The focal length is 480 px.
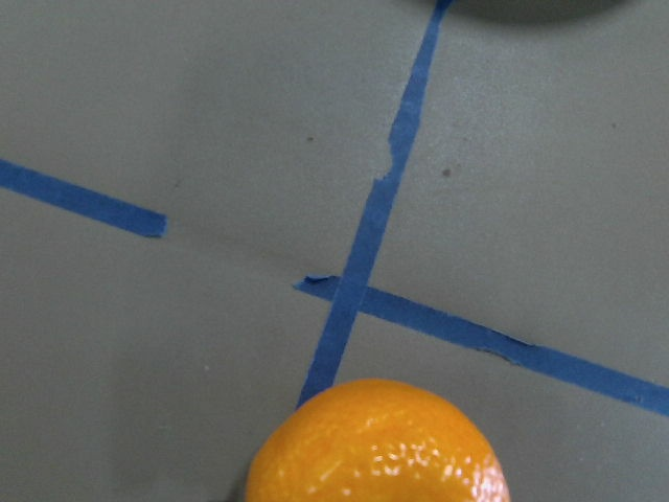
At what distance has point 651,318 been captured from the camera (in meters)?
0.182

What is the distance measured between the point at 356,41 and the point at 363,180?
59mm

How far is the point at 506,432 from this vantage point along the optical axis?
0.171m

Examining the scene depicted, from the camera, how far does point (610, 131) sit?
0.196 meters

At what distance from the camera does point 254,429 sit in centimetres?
16.5

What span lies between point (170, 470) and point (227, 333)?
0.048 meters

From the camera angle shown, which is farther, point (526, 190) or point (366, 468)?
point (526, 190)

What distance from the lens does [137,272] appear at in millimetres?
173

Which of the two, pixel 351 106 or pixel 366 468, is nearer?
pixel 366 468

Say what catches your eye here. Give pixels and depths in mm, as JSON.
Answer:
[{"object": "orange", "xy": [376, 443], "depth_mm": 120}]

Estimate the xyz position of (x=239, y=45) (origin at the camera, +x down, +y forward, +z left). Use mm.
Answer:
(-81, 193, 38)

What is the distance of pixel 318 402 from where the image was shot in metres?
0.135

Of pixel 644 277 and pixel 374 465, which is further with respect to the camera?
pixel 644 277

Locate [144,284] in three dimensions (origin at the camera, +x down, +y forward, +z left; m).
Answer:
(0.013, 0.172, 0.068)

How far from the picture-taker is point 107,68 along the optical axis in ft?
0.614

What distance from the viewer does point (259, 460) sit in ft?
0.439

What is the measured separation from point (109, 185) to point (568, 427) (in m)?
0.188

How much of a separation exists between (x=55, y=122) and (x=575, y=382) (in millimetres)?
215
